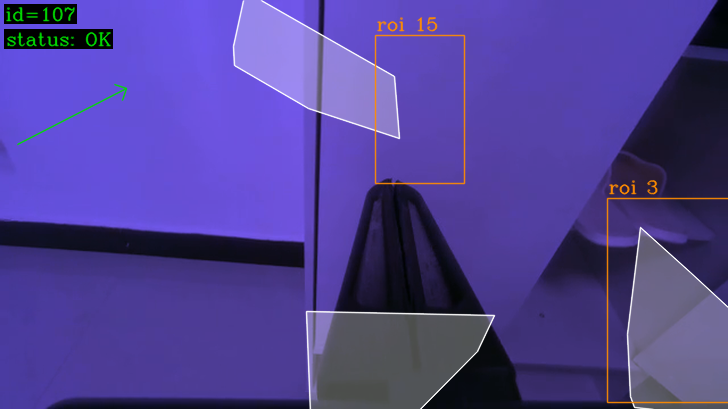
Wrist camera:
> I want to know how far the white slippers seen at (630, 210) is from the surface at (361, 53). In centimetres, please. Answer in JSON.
{"result_cm": 38}
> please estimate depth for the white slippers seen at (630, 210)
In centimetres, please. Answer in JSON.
{"result_cm": 42}
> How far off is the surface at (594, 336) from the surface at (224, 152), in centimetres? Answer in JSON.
{"result_cm": 62}
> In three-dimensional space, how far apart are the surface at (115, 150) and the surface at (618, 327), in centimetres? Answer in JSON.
{"result_cm": 82}
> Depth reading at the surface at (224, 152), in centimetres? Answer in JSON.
{"result_cm": 58}
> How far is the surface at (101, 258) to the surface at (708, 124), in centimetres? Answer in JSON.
{"result_cm": 98}
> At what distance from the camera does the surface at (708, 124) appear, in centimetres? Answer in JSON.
{"result_cm": 45}
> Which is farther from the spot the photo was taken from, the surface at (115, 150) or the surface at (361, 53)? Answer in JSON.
{"result": "surface at (115, 150)"}
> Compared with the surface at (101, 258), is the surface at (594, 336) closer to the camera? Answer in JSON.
{"result": true}
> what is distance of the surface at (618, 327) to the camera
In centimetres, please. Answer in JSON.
{"result_cm": 56}
